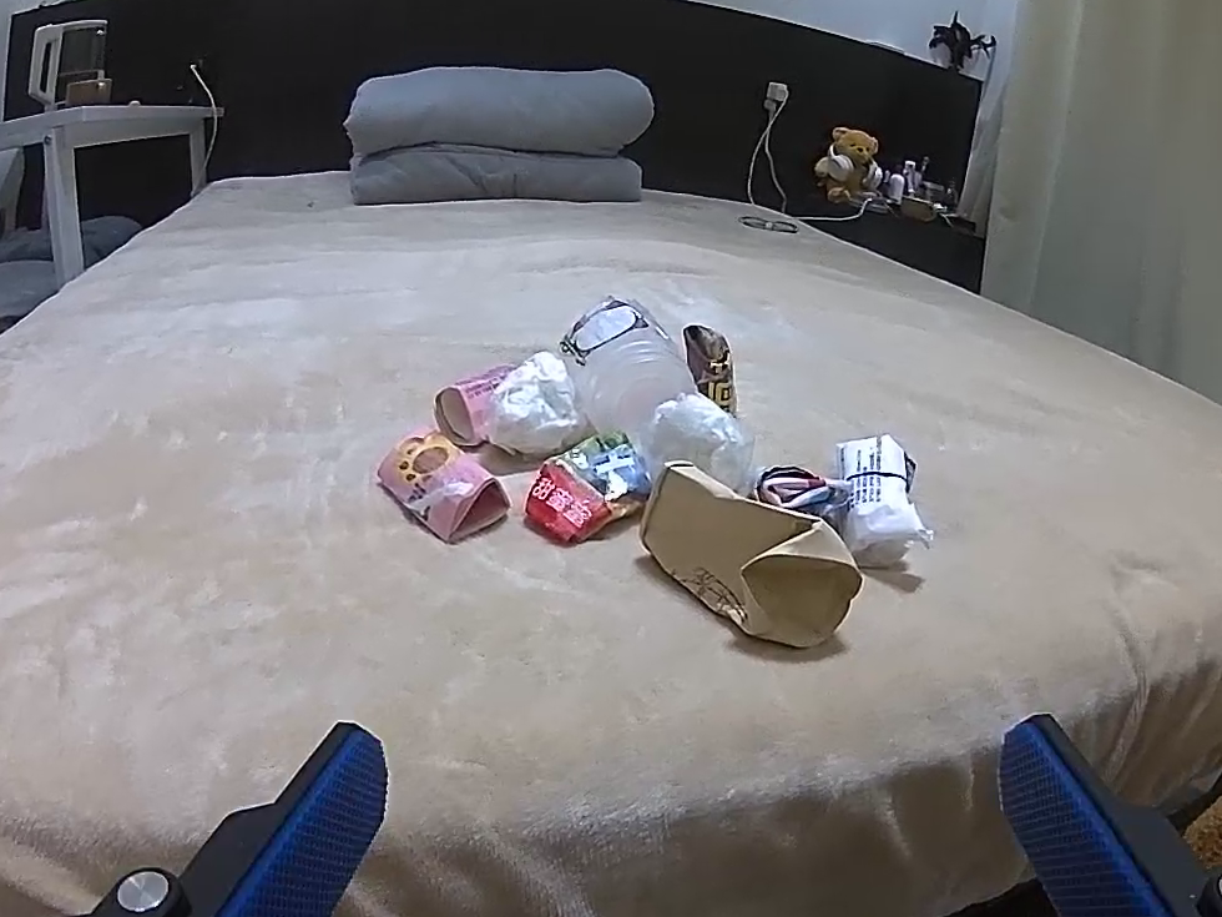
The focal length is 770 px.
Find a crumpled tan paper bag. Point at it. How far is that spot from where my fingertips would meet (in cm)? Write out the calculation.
Where the fingertips would meet: at (695, 720), depth ≈ 13.1 cm
Crumpled tan paper bag: at (748, 567), depth ≈ 30.6 cm
Forward = object depth - fingertip depth = 30.6 - 13.1 = 17.5 cm
Right of the fingertips ≈ 2.1 cm
Down from the fingertips ≈ -1.6 cm
Straight-line distance = sqrt(forward^2 + right^2 + down^2) = sqrt(17.5^2 + 2.1^2 + (-1.6)^2) = 17.7 cm
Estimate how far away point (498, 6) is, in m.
1.662
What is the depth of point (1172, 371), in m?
1.463
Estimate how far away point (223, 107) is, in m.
1.514
